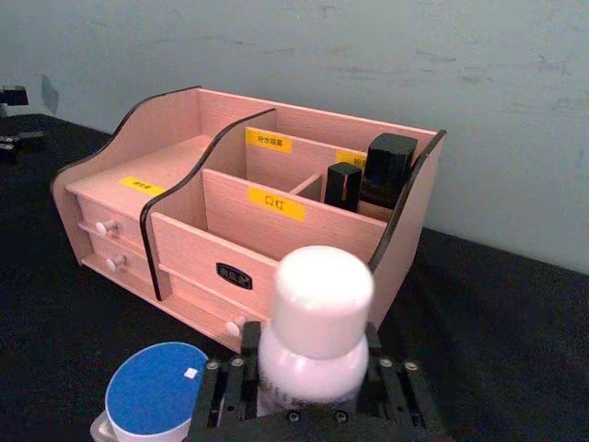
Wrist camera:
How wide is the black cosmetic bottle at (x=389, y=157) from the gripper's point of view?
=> Approx. 2.9 cm.
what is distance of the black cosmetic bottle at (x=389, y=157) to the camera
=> Approx. 23.1 cm.
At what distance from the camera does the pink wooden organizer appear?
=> Approx. 30.3 cm.
